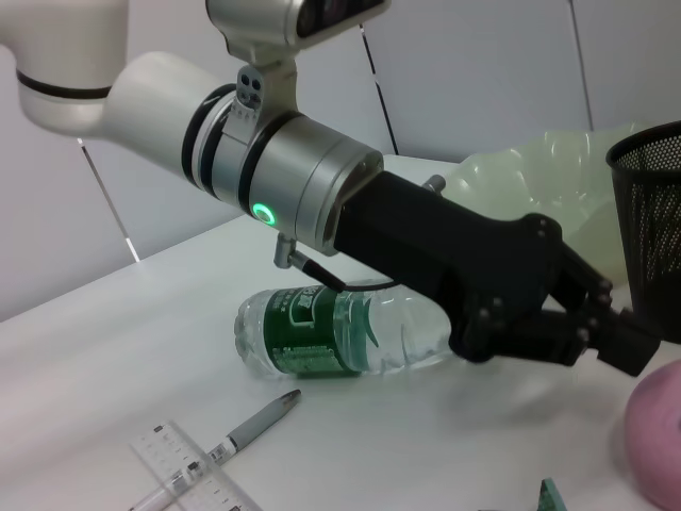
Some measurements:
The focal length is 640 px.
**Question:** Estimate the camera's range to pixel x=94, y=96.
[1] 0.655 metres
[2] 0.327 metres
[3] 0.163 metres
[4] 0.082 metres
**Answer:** [2] 0.327 metres

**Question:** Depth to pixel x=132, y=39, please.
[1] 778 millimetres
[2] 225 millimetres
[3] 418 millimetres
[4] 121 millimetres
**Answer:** [1] 778 millimetres

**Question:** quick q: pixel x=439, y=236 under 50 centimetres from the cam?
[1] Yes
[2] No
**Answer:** [1] Yes

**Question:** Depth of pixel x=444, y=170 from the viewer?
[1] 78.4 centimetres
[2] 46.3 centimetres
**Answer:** [1] 78.4 centimetres

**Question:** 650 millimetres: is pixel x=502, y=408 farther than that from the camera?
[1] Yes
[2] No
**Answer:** [2] No

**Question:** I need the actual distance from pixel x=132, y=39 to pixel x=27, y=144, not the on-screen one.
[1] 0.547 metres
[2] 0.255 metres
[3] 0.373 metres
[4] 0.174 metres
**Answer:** [4] 0.174 metres

